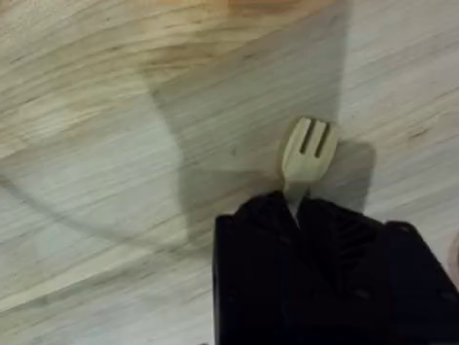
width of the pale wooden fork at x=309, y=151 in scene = 2.7 centimetres
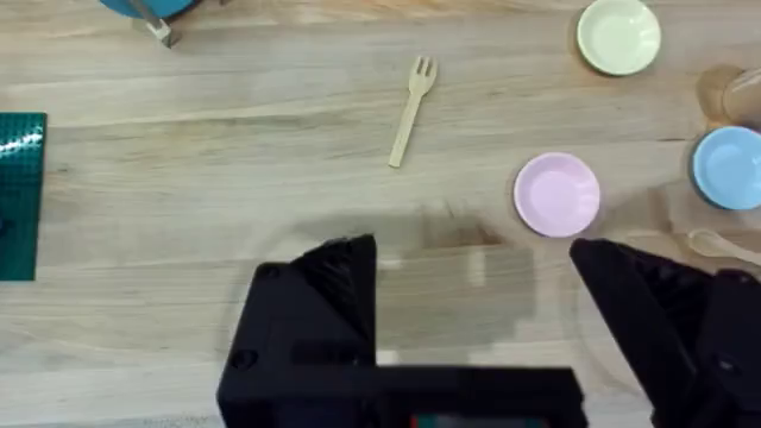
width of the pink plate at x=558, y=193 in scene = 8.2 centimetres
